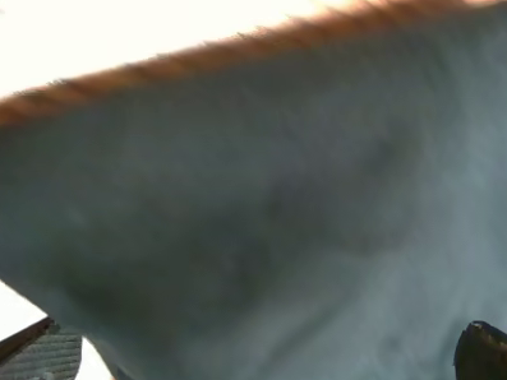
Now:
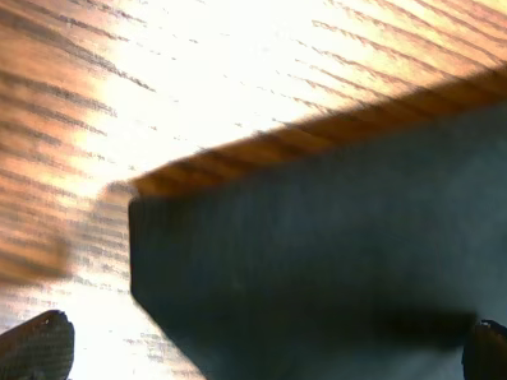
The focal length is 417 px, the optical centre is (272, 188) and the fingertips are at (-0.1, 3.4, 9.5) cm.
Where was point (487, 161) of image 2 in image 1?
[351, 85]
